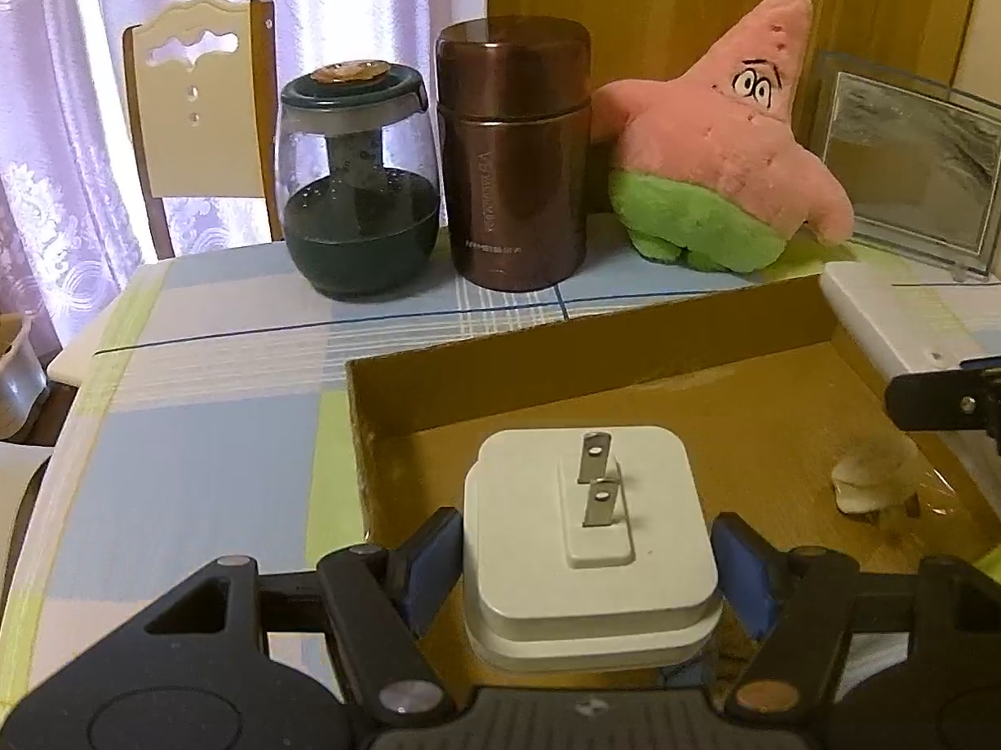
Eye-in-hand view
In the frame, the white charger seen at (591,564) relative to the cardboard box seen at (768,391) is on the left.
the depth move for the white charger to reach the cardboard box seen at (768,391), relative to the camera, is farther
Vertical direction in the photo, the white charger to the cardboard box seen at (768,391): up.
